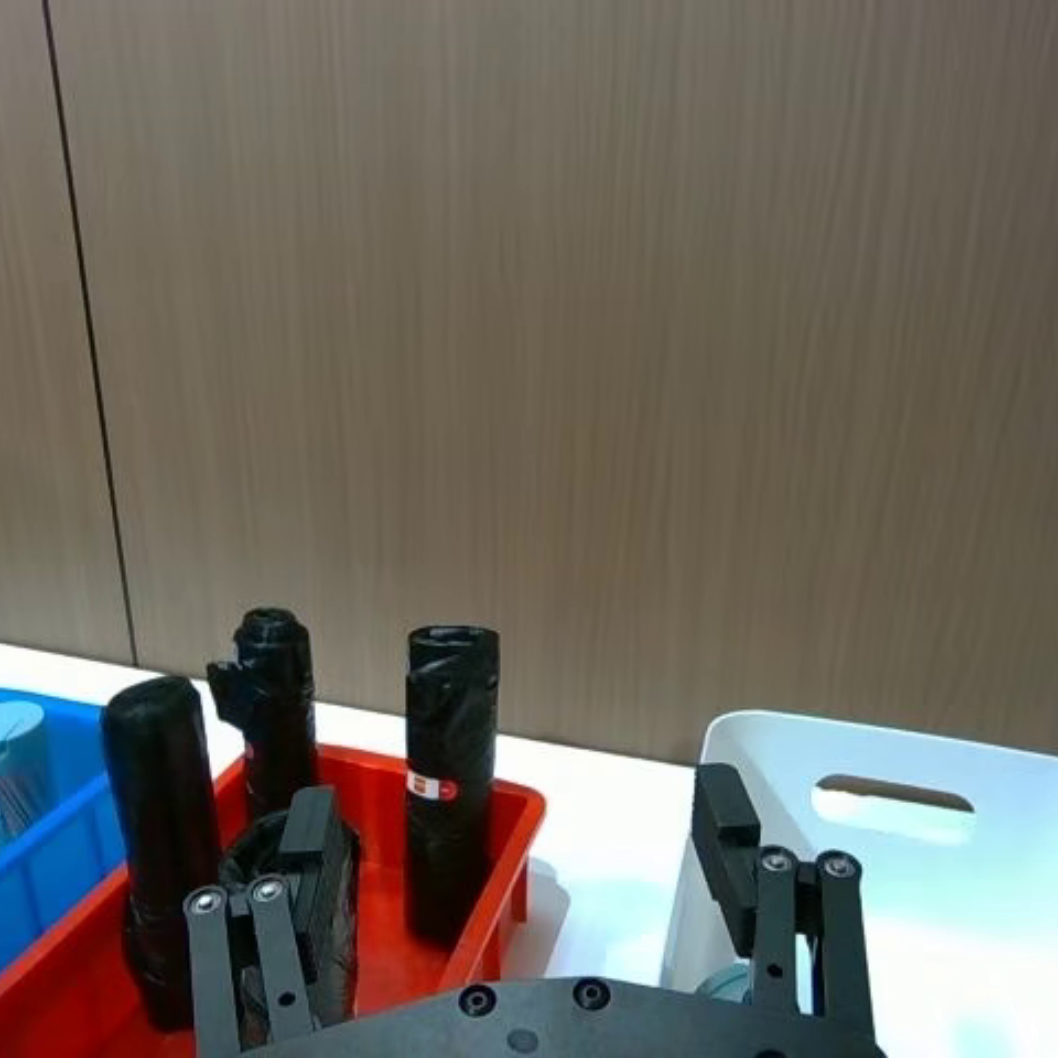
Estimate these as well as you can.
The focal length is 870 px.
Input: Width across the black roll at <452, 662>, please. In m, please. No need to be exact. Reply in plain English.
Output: The estimated width of the black roll at <452, 662> is 0.04 metres.
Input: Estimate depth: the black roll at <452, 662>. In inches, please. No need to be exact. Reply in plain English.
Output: The depth of the black roll at <452, 662> is 16 inches.
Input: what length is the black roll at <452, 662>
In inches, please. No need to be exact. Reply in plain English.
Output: Judging from the image, the black roll at <452, 662> is about 6 inches long.
